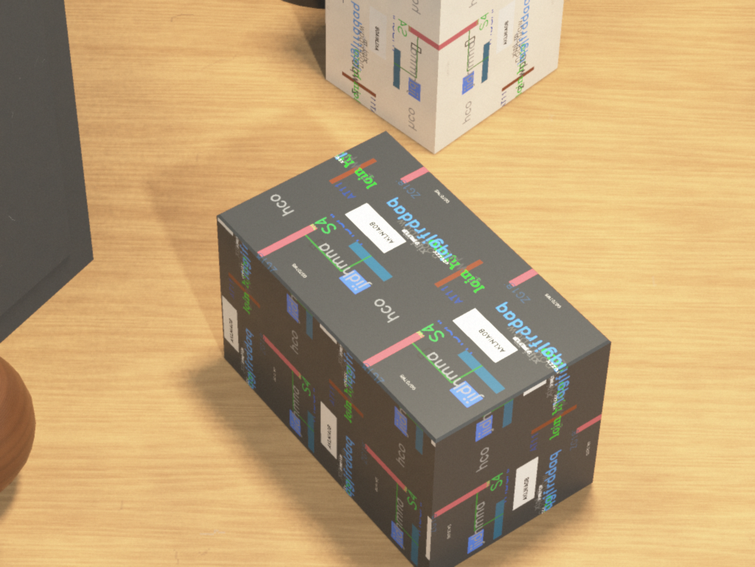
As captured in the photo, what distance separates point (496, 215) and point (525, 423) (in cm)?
15.7

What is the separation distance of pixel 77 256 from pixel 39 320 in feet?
0.50

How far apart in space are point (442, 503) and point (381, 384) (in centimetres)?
4.3

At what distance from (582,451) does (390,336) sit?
0.08 metres

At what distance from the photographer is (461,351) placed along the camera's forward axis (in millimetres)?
713

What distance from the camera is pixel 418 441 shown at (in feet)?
2.29

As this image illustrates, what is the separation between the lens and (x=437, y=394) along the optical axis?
0.70m

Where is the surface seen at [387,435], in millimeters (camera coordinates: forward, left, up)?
(716, -3, -48)

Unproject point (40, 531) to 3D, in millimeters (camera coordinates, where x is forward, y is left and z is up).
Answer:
(755, 112, -82)

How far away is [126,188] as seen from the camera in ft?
2.84

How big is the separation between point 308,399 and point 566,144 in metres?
0.18

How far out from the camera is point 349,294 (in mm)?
729

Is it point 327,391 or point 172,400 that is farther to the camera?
point 172,400

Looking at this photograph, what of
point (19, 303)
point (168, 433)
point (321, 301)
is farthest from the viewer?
point (168, 433)

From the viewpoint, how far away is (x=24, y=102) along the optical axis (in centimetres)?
61.2

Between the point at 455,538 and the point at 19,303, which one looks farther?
the point at 455,538

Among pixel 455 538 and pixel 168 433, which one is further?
pixel 168 433

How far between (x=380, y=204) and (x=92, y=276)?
13.2 cm

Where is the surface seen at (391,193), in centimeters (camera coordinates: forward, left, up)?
(76.1, -0.5, 3.0)

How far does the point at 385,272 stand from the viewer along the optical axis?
0.74m

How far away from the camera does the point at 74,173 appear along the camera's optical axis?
650 millimetres

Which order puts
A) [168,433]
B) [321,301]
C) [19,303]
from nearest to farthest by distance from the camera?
[19,303]
[321,301]
[168,433]

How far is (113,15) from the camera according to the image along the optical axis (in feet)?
3.06
